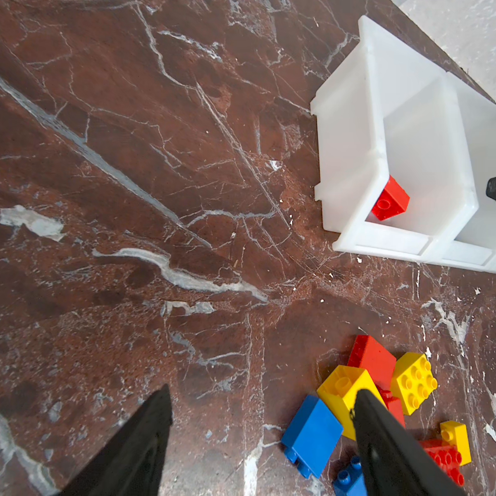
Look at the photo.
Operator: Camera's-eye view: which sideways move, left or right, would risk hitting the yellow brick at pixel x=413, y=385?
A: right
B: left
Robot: A
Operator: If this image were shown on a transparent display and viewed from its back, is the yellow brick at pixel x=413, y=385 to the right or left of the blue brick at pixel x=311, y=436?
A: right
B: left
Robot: B
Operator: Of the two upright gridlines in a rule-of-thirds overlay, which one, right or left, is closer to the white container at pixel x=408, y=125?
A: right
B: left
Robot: A
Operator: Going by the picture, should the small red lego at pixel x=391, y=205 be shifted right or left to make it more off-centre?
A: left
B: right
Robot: B
